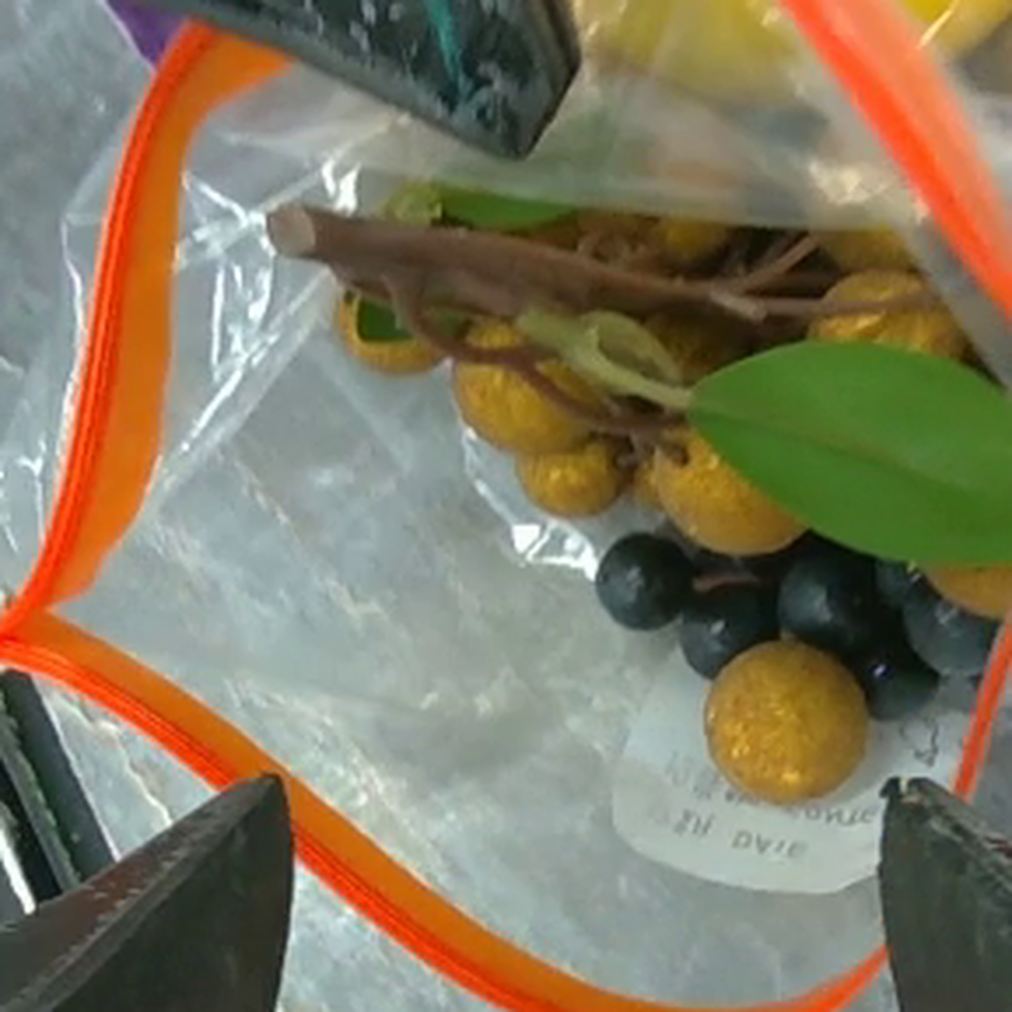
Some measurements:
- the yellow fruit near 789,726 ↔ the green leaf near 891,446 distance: 3.0 inches
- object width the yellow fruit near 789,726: 1.1 inches
